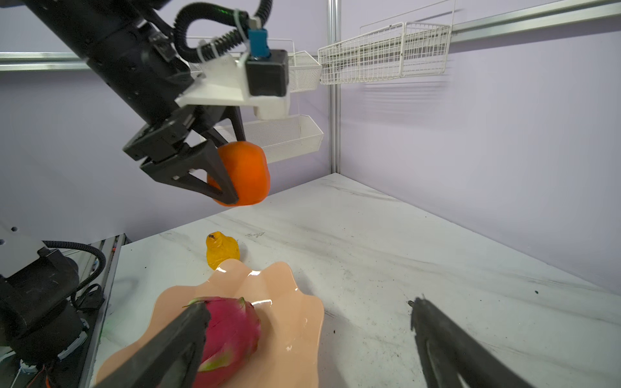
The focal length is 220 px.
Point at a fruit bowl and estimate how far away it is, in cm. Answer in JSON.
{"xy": [283, 362], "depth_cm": 27.7}
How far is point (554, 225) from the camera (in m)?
0.403
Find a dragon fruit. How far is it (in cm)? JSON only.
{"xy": [234, 329], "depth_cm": 23.9}
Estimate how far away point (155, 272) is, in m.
0.458
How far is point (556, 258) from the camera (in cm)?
41.1
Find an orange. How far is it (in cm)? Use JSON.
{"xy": [242, 155], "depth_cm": 24.3}
